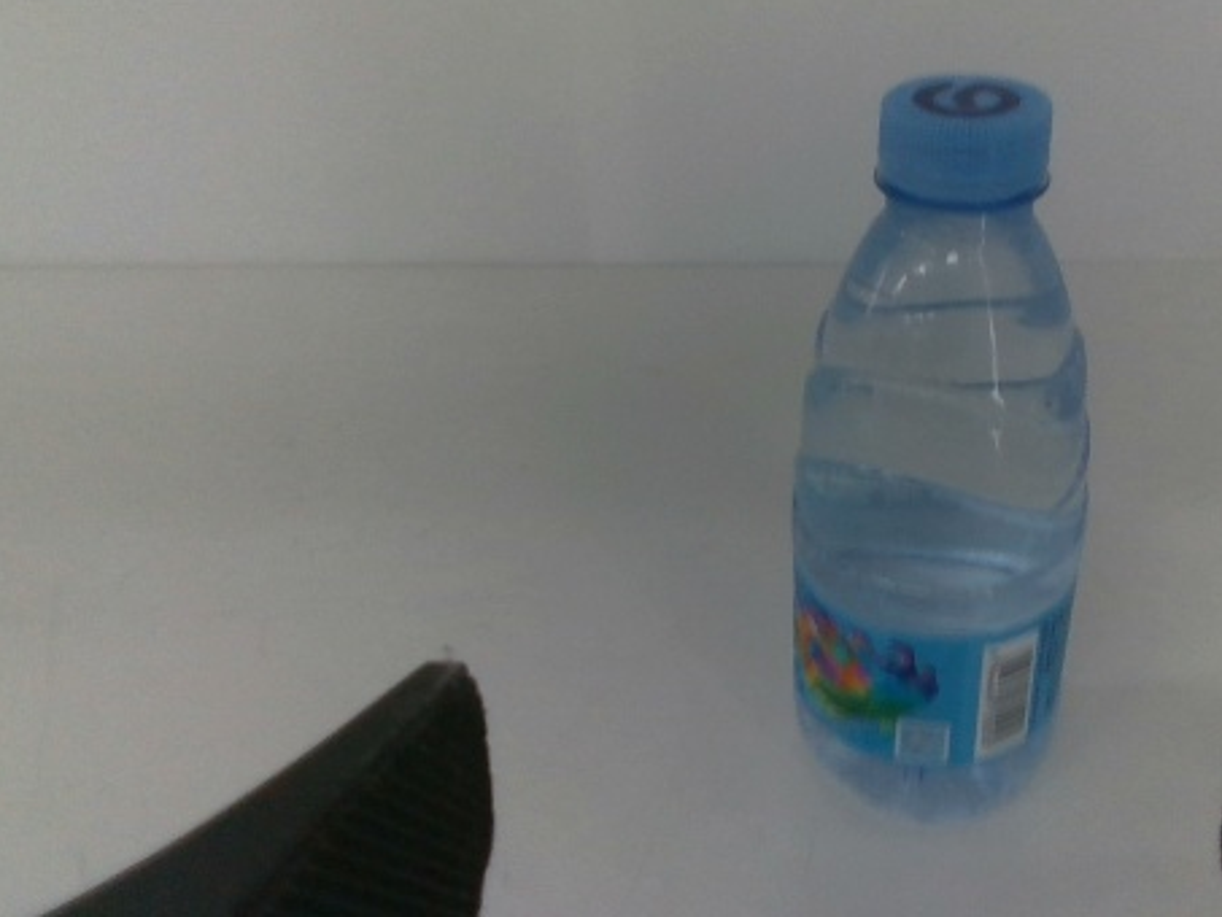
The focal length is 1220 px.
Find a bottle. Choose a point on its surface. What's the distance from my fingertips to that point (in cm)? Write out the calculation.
Where the fingertips would meet: pixel (860, 757), depth ~ 11.9 cm
Bottle: pixel (942, 459), depth ~ 24.9 cm
Ahead = object depth - fingertip depth = 24.9 - 11.9 = 13.0 cm
Right of the fingertips ~ 2.4 cm
Down from the fingertips ~ -2.6 cm
Total distance = sqrt(ahead**2 + right**2 + down**2) = sqrt(13.0**2 + 2.4**2 + (-2.6)**2) = 13.5 cm
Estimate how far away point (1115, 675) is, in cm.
34.4
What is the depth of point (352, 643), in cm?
35.5
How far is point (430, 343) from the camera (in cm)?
50.6
